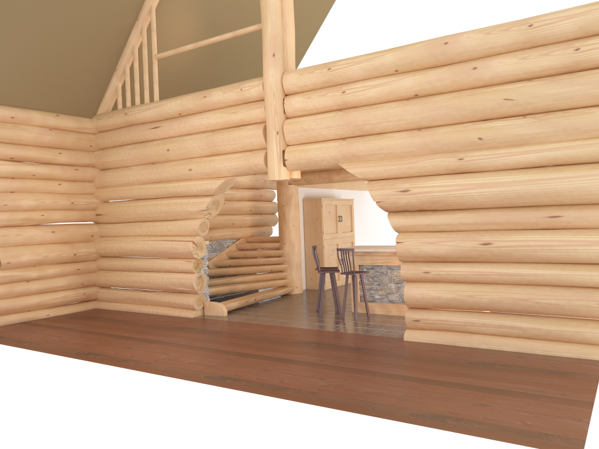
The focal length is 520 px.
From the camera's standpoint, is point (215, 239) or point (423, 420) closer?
point (423, 420)

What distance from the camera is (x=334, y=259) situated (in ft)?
46.2

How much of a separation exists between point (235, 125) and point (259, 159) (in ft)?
3.26

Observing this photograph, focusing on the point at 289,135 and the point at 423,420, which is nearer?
the point at 423,420

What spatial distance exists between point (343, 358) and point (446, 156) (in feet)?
10.7

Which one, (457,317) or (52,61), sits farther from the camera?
(52,61)

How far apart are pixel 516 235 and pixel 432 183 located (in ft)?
4.49

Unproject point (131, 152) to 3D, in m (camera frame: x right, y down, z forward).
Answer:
(-3.64, -1.56, 11.24)

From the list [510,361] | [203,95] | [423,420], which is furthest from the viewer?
[203,95]

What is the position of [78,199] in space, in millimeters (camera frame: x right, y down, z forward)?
(-4963, -570, 11628)

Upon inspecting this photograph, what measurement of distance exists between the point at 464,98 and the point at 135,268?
764 centimetres

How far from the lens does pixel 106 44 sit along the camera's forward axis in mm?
11081

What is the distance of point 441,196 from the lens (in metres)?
7.50

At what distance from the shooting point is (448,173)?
7646 millimetres

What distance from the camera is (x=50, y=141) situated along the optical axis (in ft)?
36.3

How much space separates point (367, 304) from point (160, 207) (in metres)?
4.73

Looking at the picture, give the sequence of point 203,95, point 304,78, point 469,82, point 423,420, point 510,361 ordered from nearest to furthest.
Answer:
point 423,420 < point 510,361 < point 469,82 < point 304,78 < point 203,95

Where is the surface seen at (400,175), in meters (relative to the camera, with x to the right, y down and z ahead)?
(1.56, -0.76, 7.99)

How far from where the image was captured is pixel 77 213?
11712 mm

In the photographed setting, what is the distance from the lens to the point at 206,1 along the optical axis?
12.1m

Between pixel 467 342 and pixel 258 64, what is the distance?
407 inches

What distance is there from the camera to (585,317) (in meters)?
6.65

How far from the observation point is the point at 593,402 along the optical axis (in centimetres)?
507
